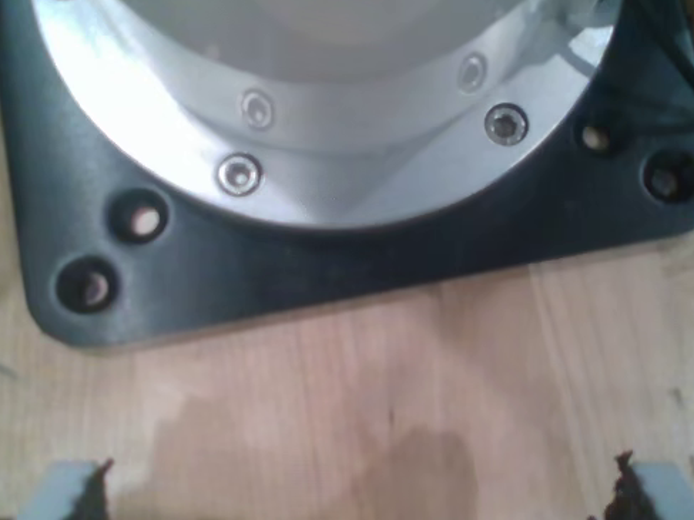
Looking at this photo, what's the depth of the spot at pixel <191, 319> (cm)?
17.9 centimetres
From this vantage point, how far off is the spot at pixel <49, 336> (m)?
0.179 metres
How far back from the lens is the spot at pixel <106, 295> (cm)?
18.3 centimetres
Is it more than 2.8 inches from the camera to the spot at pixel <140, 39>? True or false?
True
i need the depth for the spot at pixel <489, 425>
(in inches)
7.1 inches
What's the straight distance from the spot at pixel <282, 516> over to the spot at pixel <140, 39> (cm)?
9.7 centimetres
